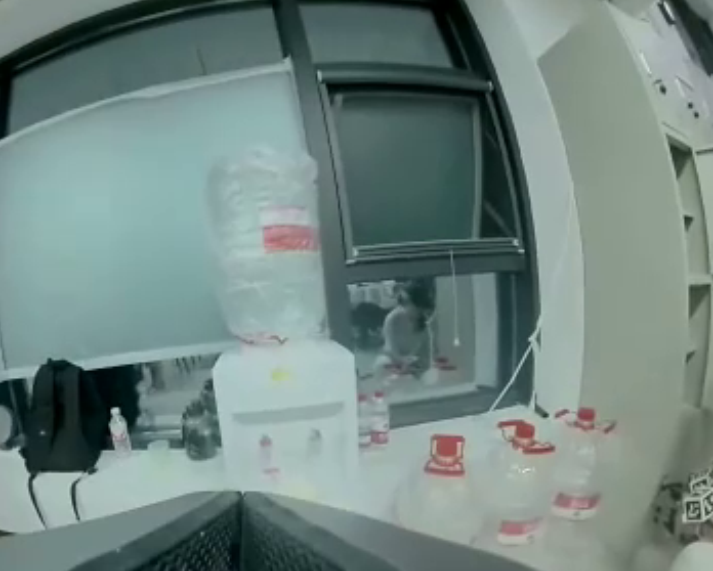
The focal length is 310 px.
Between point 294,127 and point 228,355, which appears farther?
point 294,127

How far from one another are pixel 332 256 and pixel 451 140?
89.0 cm

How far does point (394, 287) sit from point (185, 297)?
0.938 m

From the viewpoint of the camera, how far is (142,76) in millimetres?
1181

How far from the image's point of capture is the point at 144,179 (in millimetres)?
1124

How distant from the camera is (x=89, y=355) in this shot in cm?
100.8

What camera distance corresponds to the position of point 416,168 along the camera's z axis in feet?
4.922

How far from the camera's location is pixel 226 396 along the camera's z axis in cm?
57.0

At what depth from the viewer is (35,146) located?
3.191 ft

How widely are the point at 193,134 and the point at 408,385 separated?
1.539m

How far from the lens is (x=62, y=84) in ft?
3.478

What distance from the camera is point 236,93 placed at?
1260 mm

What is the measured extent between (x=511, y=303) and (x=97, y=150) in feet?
6.928

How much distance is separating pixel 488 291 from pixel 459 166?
0.629 metres

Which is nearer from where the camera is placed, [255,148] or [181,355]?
[255,148]

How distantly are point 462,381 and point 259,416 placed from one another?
4.332 feet

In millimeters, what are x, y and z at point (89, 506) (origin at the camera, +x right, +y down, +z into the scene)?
(-914, 808, 649)

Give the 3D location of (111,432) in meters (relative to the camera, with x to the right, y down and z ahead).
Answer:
(-1.025, 0.634, 0.945)

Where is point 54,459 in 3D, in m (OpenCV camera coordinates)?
(-1.137, 0.673, 0.689)

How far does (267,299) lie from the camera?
0.637 meters
